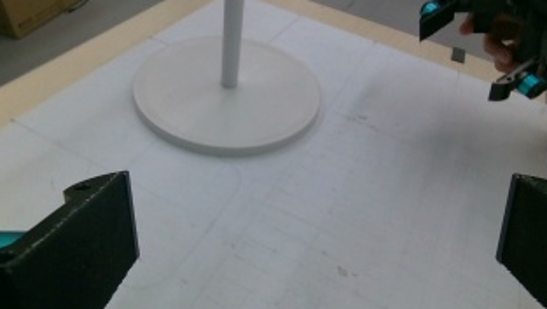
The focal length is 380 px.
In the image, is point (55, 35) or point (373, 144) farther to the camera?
point (55, 35)

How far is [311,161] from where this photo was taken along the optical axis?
1.246 feet

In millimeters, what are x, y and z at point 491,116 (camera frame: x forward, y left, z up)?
(478, -278, 49)

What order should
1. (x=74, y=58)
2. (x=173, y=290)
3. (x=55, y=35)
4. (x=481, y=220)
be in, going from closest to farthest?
(x=173, y=290) < (x=481, y=220) < (x=74, y=58) < (x=55, y=35)

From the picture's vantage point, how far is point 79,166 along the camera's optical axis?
0.338 meters

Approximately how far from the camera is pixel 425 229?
0.337 meters

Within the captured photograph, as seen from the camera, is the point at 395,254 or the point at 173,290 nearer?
the point at 173,290

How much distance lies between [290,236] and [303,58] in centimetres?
28.0

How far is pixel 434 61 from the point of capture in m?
0.579

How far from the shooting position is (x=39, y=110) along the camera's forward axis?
0.383m

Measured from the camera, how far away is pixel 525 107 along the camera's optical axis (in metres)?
0.502

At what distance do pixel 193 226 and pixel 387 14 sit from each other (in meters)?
2.055

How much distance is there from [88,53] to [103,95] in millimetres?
93

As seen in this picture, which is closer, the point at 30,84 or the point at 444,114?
the point at 30,84

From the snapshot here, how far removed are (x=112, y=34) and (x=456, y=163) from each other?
0.458 m

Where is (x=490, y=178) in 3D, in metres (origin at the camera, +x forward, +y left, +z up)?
(0.395, -0.229, -0.026)

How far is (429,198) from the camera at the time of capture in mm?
365

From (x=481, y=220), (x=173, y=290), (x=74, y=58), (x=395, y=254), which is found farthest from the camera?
(x=74, y=58)

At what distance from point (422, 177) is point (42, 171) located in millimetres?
355

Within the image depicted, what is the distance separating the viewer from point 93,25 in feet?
5.619

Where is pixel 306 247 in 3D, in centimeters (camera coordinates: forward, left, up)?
(30.9, -2.7, -7.6)

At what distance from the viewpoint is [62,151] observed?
349 mm

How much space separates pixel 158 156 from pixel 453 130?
0.335 metres
